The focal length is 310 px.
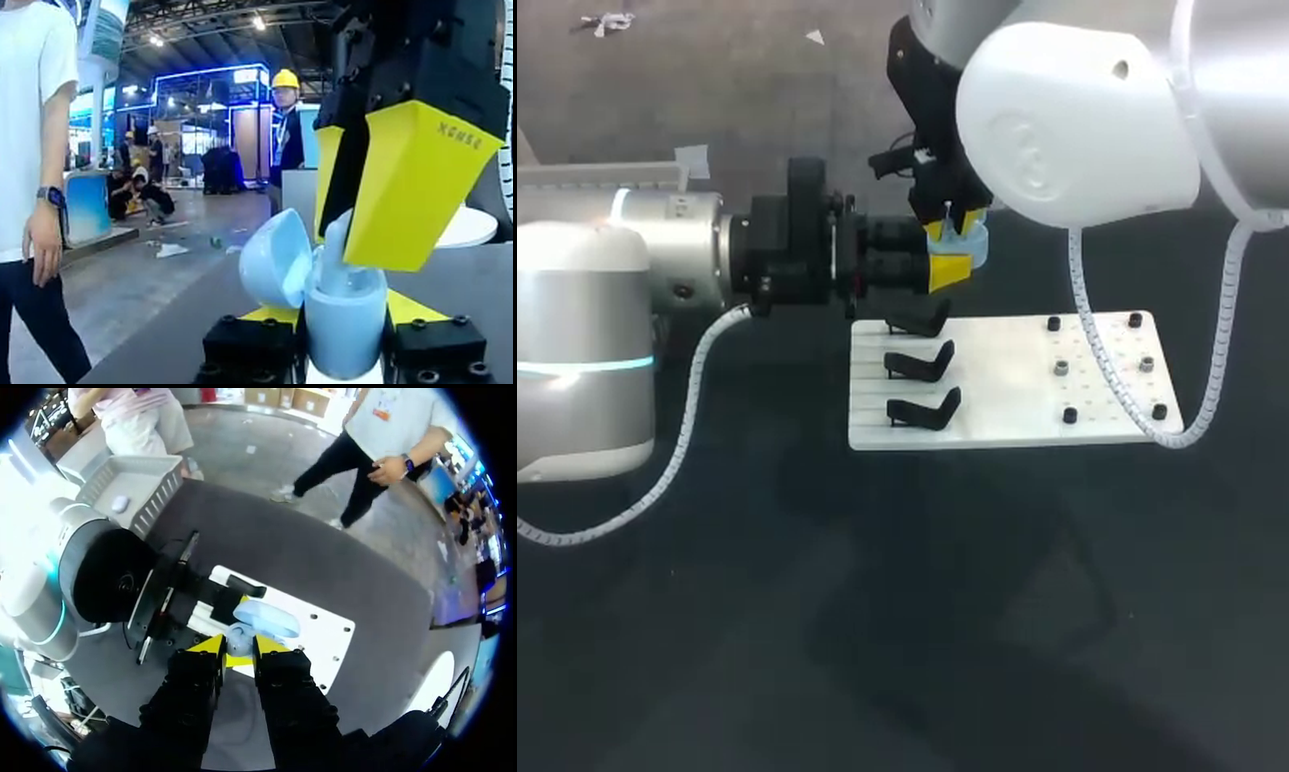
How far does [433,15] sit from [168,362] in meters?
0.355

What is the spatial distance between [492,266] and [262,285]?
56.7cm

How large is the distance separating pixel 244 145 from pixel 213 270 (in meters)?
5.362

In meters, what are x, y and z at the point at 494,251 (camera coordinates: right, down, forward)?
(0.491, 0.139, 0.509)

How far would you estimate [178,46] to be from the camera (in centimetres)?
618.2

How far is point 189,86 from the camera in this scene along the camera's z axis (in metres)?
6.204

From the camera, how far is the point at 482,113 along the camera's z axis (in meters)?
0.047

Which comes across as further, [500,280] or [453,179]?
[500,280]

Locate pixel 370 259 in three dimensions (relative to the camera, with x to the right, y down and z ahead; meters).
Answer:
(0.025, 0.015, 0.065)

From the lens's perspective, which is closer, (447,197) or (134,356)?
(447,197)

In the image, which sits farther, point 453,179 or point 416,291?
point 416,291

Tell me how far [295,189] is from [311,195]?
8.3 centimetres

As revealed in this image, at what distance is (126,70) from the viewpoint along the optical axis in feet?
20.741

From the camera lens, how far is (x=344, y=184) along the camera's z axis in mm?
84

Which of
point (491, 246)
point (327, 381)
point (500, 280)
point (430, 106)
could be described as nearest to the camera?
point (430, 106)

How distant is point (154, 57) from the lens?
246.11 inches

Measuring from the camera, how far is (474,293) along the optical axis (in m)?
0.361

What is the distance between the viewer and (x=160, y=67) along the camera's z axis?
630.4 centimetres

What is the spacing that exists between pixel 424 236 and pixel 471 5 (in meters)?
0.054

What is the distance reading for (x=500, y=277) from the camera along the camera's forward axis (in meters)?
0.388

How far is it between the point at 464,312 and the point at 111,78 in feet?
13.297

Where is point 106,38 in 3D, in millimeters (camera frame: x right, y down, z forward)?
(-1750, -1579, 2831)

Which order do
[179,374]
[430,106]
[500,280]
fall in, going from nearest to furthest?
[430,106] → [179,374] → [500,280]
